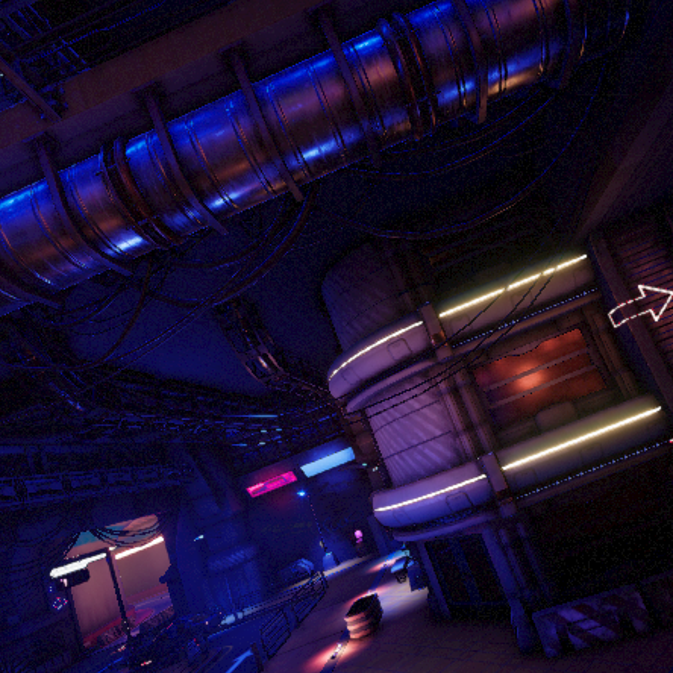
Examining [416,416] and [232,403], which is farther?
[232,403]

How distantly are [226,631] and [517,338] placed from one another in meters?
26.1

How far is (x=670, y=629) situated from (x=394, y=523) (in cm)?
766

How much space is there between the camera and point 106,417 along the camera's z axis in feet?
53.3

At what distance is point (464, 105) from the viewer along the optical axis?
829 cm

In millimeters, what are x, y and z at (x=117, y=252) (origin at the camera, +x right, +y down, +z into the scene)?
(-3763, -1428, 9145)

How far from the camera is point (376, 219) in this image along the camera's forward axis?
15545mm

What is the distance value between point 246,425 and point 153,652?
14423mm

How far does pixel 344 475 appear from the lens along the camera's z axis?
122 feet

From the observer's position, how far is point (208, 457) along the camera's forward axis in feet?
118

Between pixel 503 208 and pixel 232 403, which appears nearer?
pixel 503 208

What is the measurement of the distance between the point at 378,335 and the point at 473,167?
5775 millimetres

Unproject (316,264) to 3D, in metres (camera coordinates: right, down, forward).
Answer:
(-0.61, -2.42, 17.14)

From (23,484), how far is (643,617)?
78.1 ft

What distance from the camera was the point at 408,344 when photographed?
14.1 meters

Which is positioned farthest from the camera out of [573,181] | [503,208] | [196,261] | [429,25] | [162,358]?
[162,358]

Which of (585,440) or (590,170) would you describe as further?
(585,440)

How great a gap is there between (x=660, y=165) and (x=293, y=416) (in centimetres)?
2963

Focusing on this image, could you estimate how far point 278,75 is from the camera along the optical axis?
8329 millimetres

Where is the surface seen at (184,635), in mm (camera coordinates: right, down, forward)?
(-8406, 16822, 27166)

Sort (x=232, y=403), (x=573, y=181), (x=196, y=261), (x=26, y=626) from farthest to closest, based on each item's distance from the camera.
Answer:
1. (x=26, y=626)
2. (x=232, y=403)
3. (x=573, y=181)
4. (x=196, y=261)

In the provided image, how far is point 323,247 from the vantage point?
1620cm

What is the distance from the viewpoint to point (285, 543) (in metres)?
37.3
